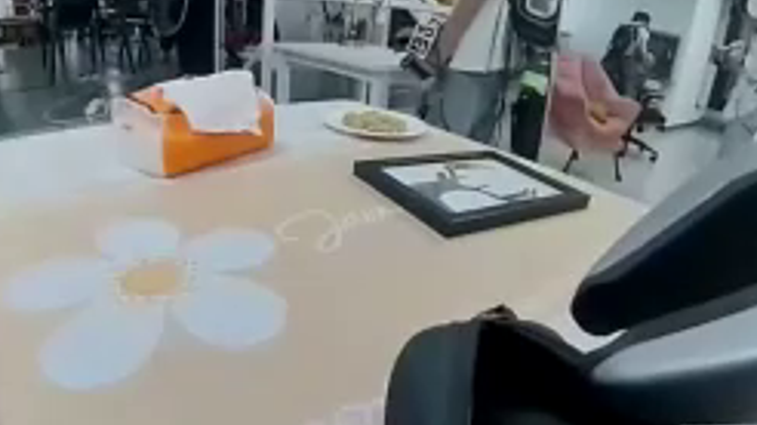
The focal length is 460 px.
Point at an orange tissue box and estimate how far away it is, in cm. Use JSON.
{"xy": [158, 140], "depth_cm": 41.0}
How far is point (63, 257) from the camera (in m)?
0.294
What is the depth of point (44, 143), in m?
0.496
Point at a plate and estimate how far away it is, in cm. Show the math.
Position in the image: (410, 127)
Edge pixels: (327, 124), (426, 124)
Size in pixels = 426 − 327 = 99 px
Real size ≈ 14.7 cm
Depth = focal length × real size / size in pixels = 460 × 14.7 / 99 = 68.3 cm
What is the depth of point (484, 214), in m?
0.397
